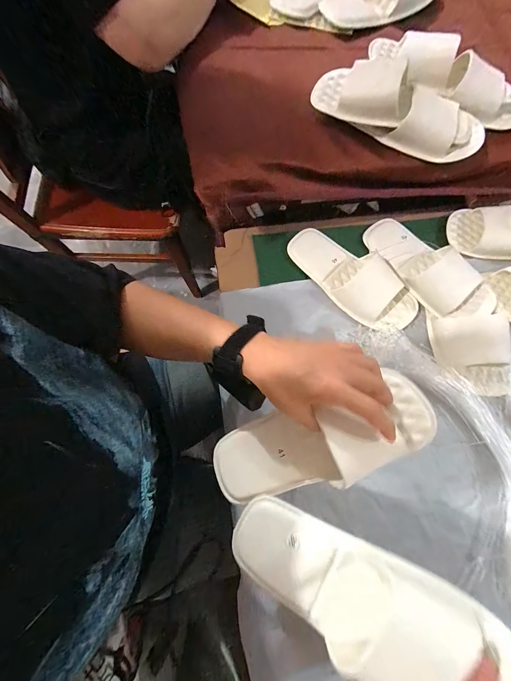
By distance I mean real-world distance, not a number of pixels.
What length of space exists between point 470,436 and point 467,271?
244 mm

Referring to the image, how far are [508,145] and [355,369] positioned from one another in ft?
1.589

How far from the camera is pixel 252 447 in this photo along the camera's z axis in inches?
13.21

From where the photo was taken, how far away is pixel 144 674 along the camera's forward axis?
1.595 ft

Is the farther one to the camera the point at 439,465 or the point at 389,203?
the point at 389,203

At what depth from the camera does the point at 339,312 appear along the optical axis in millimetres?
453

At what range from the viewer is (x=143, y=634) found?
0.522 meters

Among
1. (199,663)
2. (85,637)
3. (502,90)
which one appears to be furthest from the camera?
(199,663)

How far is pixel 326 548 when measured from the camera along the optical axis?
280 mm

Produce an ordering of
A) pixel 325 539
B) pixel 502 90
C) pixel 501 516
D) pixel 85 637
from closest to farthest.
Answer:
pixel 85 637, pixel 325 539, pixel 501 516, pixel 502 90

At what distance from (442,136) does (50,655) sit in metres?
0.659

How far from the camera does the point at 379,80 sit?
0.406m

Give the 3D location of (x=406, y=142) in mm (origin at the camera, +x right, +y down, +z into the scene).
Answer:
(221, -291, 412)

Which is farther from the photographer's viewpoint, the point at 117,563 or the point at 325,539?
the point at 325,539

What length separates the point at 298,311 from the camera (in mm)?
465

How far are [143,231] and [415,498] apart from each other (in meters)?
0.843

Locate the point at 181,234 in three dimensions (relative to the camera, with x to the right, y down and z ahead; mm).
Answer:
(-234, -334, 884)

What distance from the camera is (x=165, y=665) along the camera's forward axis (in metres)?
0.505

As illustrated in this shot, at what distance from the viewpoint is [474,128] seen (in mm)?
409

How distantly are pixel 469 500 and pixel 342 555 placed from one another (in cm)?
23.6

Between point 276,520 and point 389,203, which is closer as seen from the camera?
point 276,520

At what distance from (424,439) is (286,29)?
70.6 centimetres

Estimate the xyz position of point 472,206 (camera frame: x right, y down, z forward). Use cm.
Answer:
(39.8, -24.6, 51.6)
